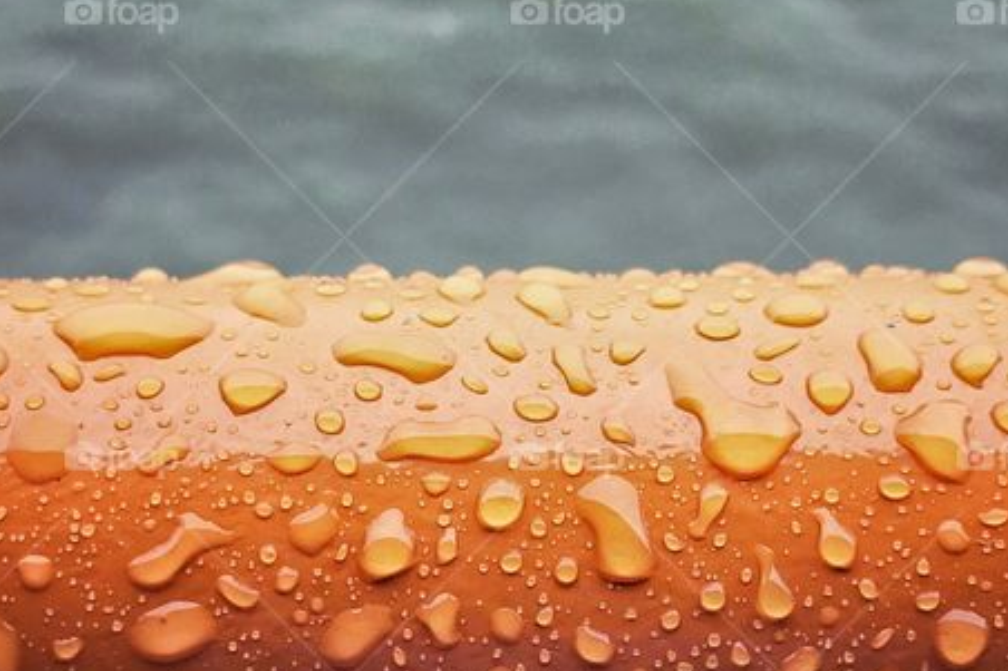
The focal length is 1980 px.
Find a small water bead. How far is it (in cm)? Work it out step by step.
Pixel: (130, 331)
Edge pixels: (56, 331), (210, 328)
Span in the image = √((210 - 56)² + (331 - 328)²) = 154 px
Actual span ≈ 1.3 cm
Distance from the camera = focal length · actual span / span in the image = 1980 · 1.3 / 154 = 16.7 cm
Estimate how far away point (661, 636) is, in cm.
15.5
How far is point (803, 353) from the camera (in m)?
0.163
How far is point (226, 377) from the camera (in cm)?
16.2
